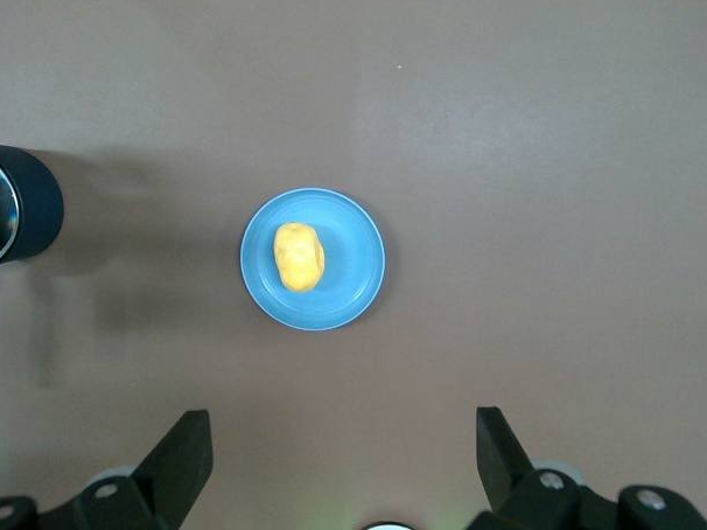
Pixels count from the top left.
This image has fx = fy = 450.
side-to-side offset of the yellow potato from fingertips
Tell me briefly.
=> Something like 3.2 inches left.
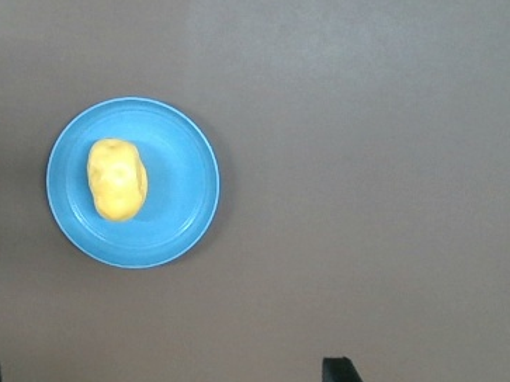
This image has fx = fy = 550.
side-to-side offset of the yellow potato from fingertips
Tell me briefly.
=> Something like 2.9 inches left.
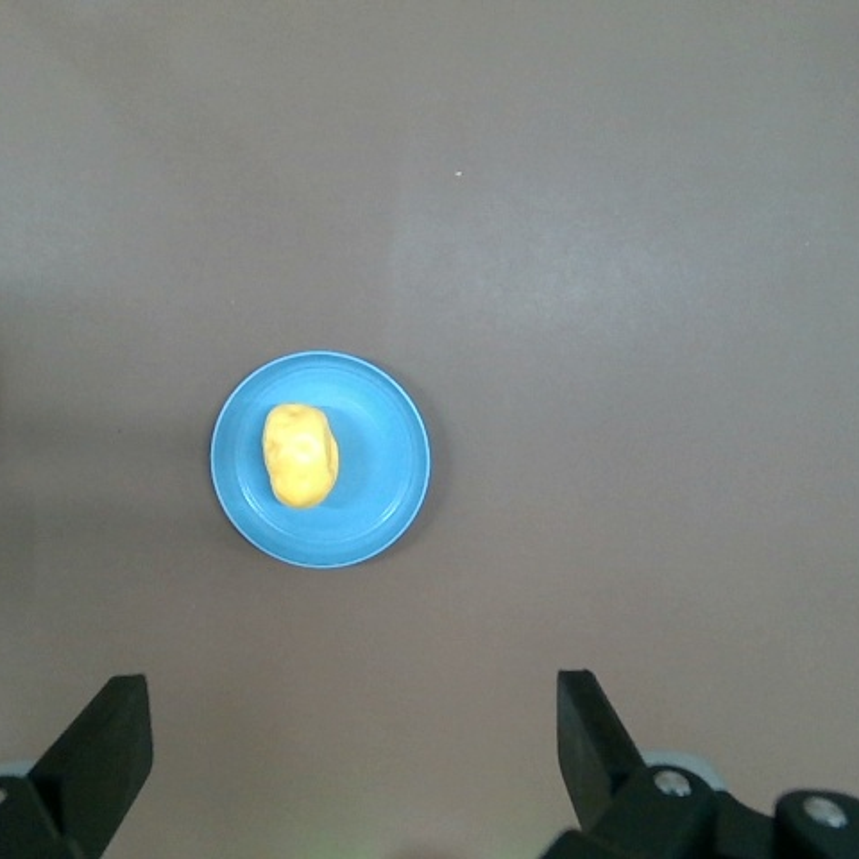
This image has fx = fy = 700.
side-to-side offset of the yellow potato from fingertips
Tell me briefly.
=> Something like 2.7 inches left.
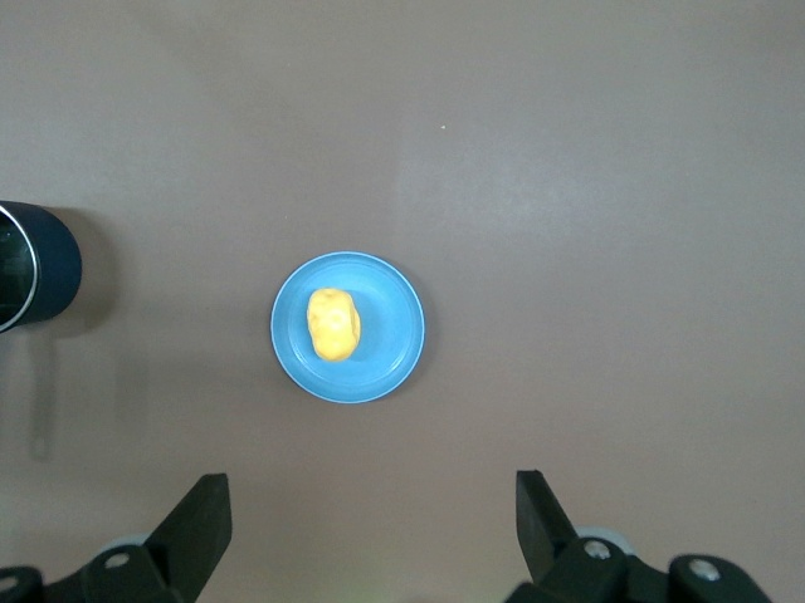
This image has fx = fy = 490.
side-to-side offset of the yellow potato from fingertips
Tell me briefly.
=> Something like 2.8 inches left.
